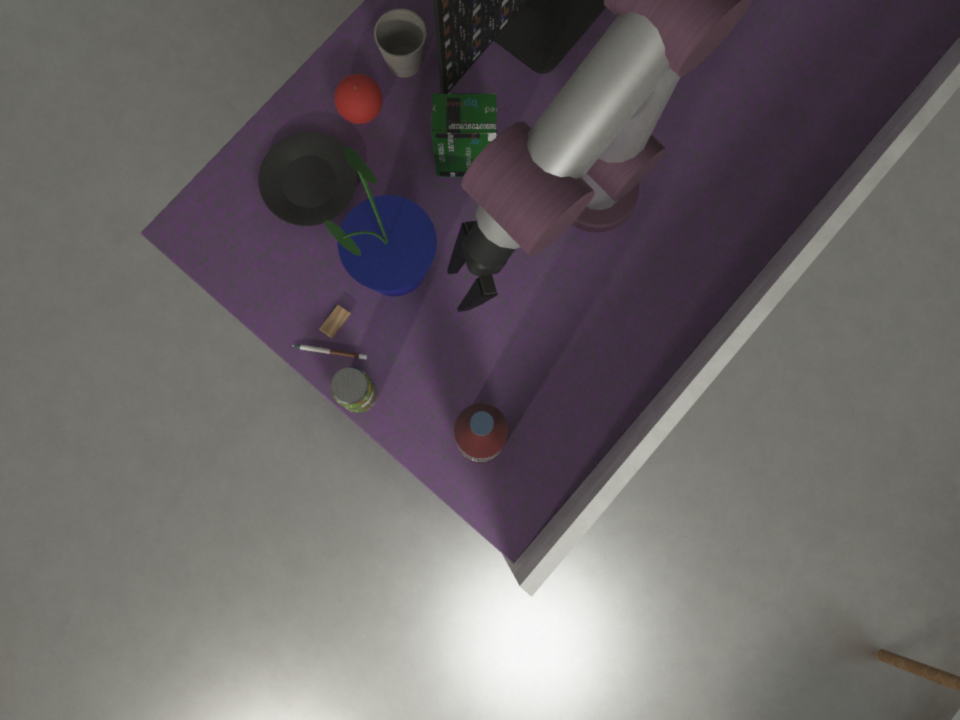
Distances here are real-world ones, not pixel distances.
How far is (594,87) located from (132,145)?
1725 millimetres

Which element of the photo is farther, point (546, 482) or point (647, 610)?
point (647, 610)

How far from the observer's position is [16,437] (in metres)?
2.222

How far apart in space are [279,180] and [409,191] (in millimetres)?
217

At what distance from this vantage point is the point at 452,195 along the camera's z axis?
60.12 inches

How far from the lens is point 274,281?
150.3cm

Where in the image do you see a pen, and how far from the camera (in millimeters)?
(331, 351), 1477 millimeters

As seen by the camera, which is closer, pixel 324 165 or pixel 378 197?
pixel 378 197

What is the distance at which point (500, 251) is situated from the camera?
1118 millimetres

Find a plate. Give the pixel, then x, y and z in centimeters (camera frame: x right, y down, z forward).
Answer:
(307, 179), at (-28.7, -30.1, 152.6)

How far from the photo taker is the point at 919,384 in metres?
2.255

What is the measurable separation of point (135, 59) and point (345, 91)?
1173 mm

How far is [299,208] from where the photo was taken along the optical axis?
151.6 cm

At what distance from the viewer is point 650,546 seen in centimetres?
219.1

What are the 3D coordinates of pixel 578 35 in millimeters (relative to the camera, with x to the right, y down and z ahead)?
(168, -553, 1562)

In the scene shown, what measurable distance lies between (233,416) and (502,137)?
4.708ft

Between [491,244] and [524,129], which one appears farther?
[491,244]

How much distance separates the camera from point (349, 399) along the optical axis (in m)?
1.357

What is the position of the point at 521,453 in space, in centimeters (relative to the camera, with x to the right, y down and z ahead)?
(6.6, 14.9, 146.2)
